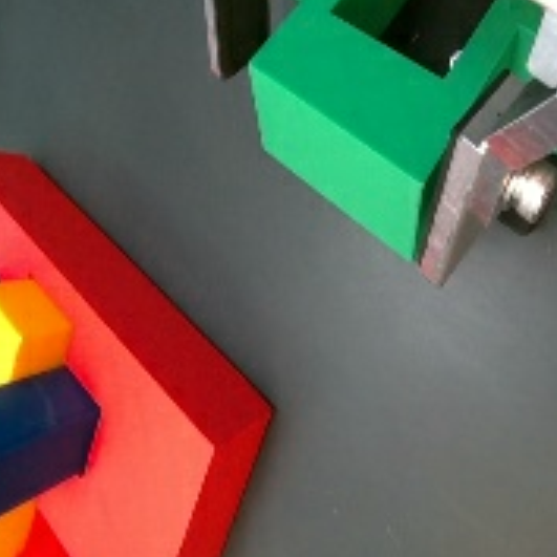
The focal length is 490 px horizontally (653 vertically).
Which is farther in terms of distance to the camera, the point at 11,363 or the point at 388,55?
the point at 11,363

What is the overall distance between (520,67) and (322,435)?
159mm

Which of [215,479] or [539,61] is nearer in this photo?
[539,61]

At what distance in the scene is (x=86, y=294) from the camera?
0.260 metres

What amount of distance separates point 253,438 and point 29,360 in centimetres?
11.3

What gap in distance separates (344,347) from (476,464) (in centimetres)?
7.0

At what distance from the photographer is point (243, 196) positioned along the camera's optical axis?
26.6 centimetres

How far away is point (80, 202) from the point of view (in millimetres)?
331

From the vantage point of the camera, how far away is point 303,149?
0.156 metres

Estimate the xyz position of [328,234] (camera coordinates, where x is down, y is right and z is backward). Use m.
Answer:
(-0.017, 0.025, -0.242)

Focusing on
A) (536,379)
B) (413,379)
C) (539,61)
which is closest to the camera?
(539,61)

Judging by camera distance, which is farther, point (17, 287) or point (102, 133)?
point (102, 133)

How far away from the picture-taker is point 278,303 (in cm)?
25.9

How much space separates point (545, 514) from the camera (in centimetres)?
20.1

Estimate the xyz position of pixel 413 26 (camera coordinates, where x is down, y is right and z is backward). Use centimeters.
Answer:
(-8.3, 5.9, -20.8)

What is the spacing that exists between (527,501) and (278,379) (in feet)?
0.401

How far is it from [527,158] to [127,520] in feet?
0.720

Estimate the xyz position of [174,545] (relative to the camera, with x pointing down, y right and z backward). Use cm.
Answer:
(9.1, -4.7, -23.2)

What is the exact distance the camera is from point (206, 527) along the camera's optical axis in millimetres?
247

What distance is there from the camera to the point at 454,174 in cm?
11.3

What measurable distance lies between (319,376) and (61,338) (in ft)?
0.432

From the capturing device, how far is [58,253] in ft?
0.900

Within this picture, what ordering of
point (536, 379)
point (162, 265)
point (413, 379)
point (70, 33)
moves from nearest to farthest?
point (536, 379)
point (413, 379)
point (162, 265)
point (70, 33)
